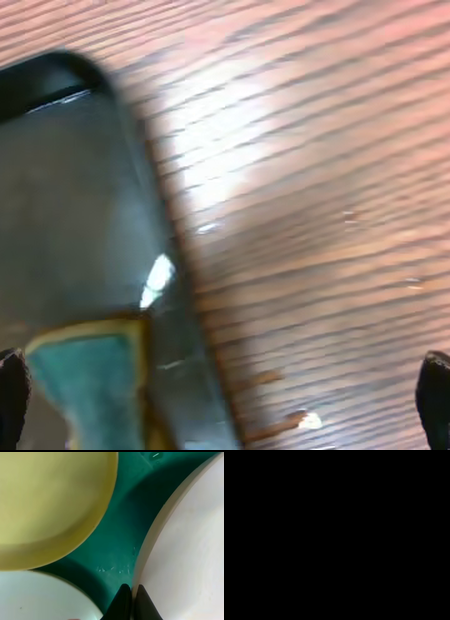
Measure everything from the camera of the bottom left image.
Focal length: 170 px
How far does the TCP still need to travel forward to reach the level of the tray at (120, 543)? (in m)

Approximately 0.073 metres

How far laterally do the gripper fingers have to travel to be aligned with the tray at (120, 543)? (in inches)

0.4 inches left

